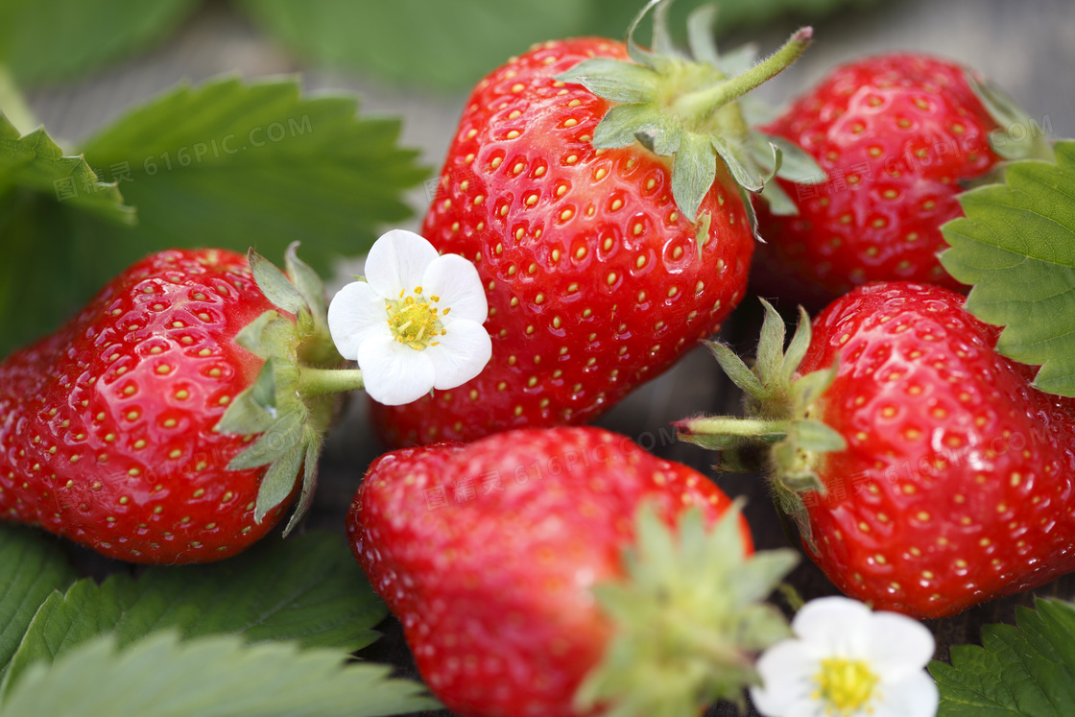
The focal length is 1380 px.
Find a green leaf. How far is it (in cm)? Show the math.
Pixel: (256, 171)
Edge pixels: (88, 158), (423, 178)
Apparent span = sqrt((423 - 88)^2 + (178 - 158)^2) = 336 px
True span: about 4.3 cm
Depth = focal length * true span / apparent span = 1380 * 4.3 / 336 = 17.7 cm
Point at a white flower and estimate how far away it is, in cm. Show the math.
Pixel: (413, 320)
Edge pixels: (402, 231), (419, 396)
Apparent span = sqrt((419 - 402)^2 + (396 - 231)^2) = 166 px
True span: about 1.7 cm
Depth = focal length * true span / apparent span = 1380 * 1.7 / 166 = 14.1 cm
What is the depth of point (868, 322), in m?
0.14
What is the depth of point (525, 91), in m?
0.15
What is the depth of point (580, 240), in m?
0.14
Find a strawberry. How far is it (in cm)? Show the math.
Pixel: (883, 174)
Edge pixels: (767, 293), (977, 78)
Apparent span = sqrt((977 - 767)^2 + (293 - 78)^2) = 301 px
True span: about 3.6 cm
Depth = focal length * true span / apparent span = 1380 * 3.6 / 301 = 16.5 cm
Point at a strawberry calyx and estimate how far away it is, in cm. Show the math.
Pixel: (287, 384)
Edge pixels: (285, 535), (296, 242)
Apparent span = sqrt((296 - 285)^2 + (535 - 242)^2) = 293 px
True span: about 3.1 cm
Depth = focal length * true span / apparent span = 1380 * 3.1 / 293 = 14.6 cm
